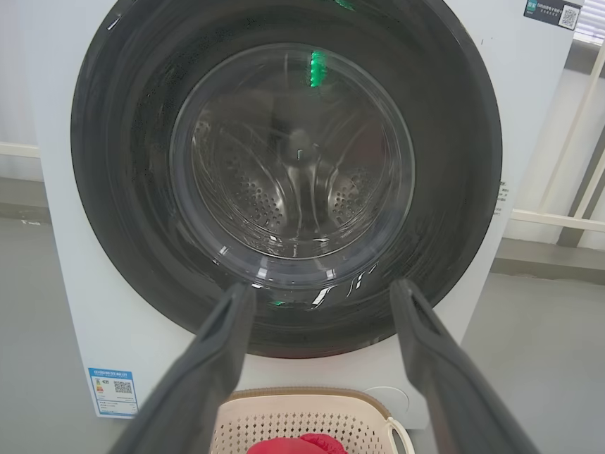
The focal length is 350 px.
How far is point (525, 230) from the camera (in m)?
1.731
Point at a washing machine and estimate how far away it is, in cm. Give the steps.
Location: (288, 126)
Opposite edges: (49, 206), (510, 206)
Span in pixels = 510 - 49 = 461 px
Actual span: about 60.6 cm
Distance = focal length * actual span / span in pixels = 350 * 60.6 / 461 = 46.0 cm
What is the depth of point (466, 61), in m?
0.345
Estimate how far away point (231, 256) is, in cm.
50.3
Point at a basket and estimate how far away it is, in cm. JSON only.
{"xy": [266, 413], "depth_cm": 56.3}
